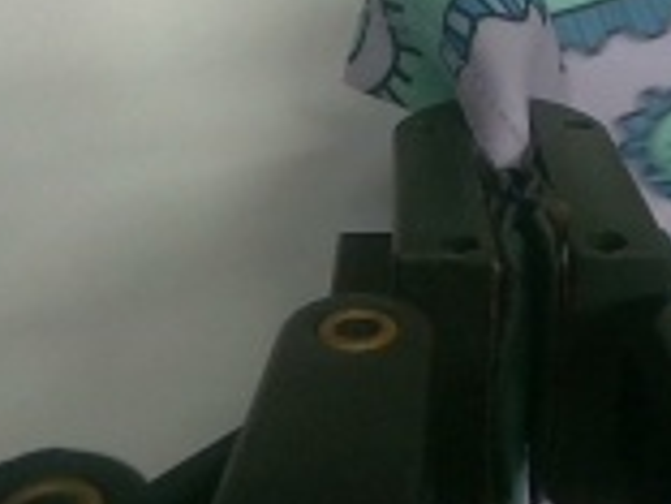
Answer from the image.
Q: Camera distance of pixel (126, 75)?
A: 136 mm
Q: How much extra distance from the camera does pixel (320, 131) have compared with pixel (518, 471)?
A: 51 mm
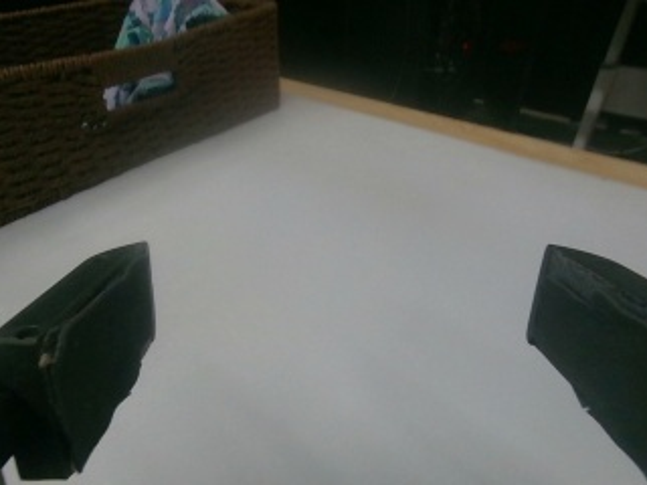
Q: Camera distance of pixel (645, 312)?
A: 68 mm
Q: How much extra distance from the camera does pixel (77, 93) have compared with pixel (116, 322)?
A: 284 mm
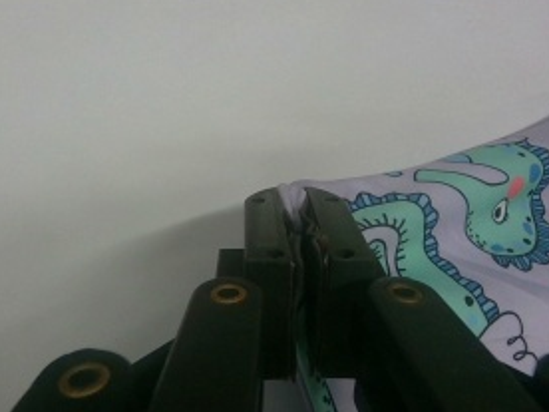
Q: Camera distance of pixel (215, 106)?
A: 171 mm
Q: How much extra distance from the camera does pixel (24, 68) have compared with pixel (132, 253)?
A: 25 mm
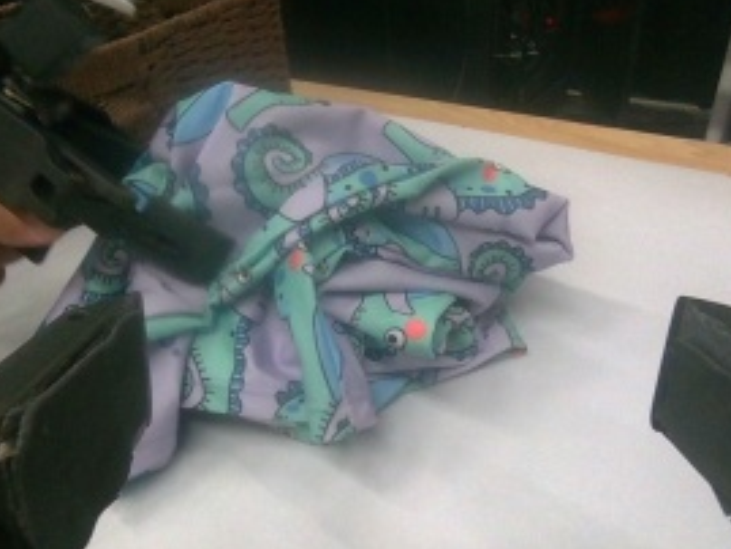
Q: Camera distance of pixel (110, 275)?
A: 252 mm
